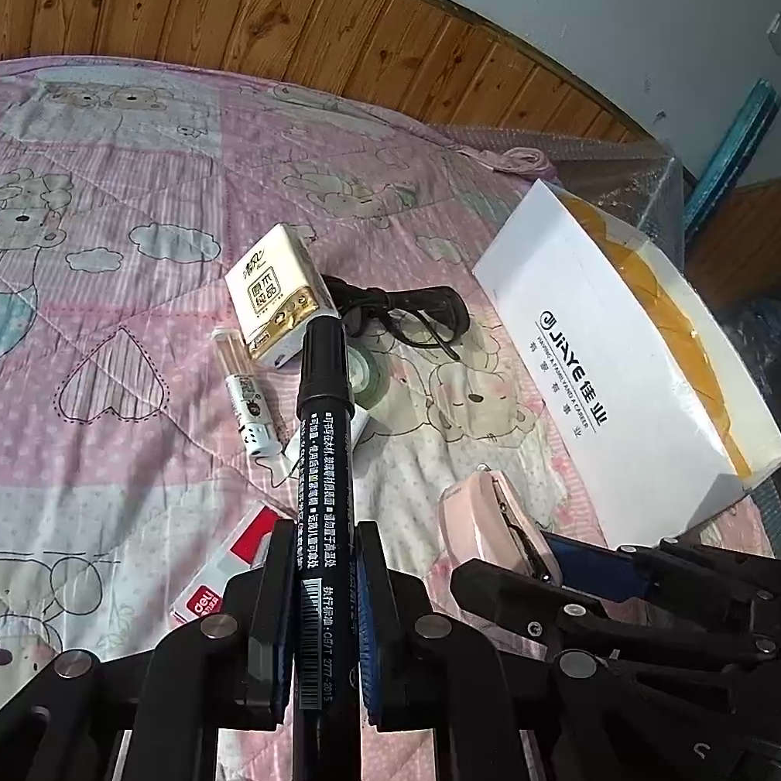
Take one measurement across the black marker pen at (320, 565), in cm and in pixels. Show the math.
Real size ≈ 1.2 cm
Endpoints: (296, 565), (352, 565)
Apparent size = 352 − 296 = 56 px
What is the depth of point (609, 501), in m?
0.31
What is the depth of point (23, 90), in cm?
38.4
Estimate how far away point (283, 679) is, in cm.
7.2
